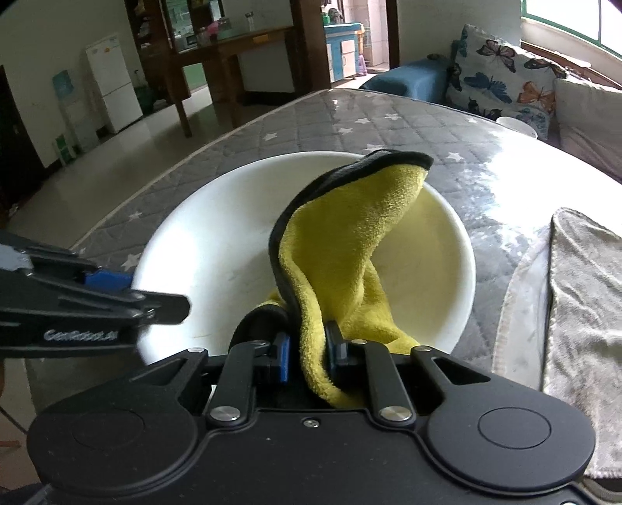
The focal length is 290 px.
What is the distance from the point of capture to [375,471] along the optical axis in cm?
4.0

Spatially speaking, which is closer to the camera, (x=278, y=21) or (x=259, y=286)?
(x=259, y=286)

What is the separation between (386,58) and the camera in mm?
3329

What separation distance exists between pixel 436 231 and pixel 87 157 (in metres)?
4.130

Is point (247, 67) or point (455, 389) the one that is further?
point (247, 67)

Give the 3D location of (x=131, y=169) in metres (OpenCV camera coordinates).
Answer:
(-1.546, -0.759, 2.058)

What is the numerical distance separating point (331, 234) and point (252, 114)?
259.3 centimetres

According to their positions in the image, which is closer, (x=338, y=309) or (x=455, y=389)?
(x=455, y=389)

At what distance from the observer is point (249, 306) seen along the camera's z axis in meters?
0.199

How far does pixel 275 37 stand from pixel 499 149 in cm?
211.6

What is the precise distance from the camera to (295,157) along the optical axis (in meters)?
0.257

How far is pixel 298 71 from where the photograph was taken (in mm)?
2029

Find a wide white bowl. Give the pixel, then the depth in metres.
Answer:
[218,232], 0.237 metres

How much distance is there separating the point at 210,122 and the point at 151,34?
216.4 cm

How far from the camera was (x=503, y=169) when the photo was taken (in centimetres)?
28.5

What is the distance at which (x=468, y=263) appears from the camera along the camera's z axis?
5.94 inches

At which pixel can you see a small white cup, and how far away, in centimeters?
[517, 124], 97.4 centimeters

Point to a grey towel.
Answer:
(583,310)

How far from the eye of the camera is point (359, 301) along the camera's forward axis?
0.461 ft

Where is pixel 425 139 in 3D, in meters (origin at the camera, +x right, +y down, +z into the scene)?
(0.151, -0.157, 0.344)
